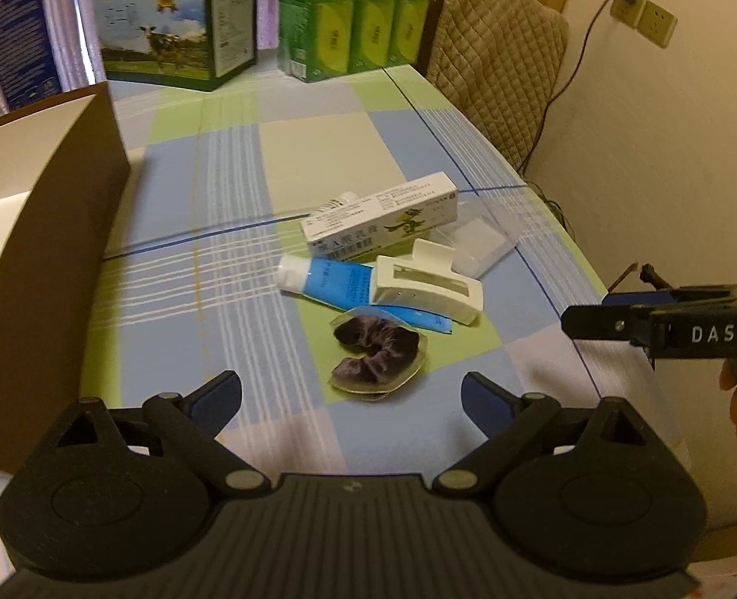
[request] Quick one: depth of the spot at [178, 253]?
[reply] 28.7cm.
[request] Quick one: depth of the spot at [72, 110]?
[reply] 23.6cm.
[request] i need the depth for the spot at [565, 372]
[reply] 27.7cm.
